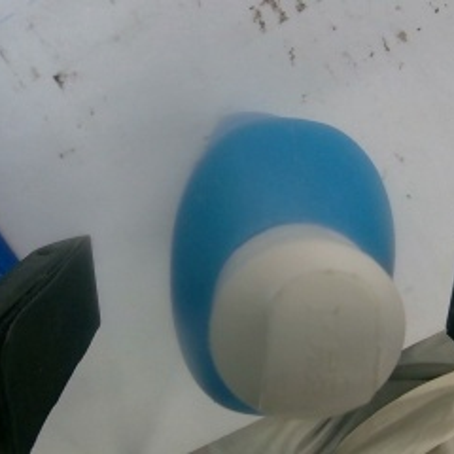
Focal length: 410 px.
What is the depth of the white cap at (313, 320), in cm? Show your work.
Actual span ≈ 3.1 cm
Endpoints: (210, 320), (403, 320)
Span in the image = 403 - 210 = 193 px
Distance from the camera = focal length * actual span / span in the image = 410 * 3.1 / 193 = 6.6 cm
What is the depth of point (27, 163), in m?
0.243
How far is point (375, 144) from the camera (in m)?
0.245
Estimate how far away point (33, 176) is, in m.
0.245
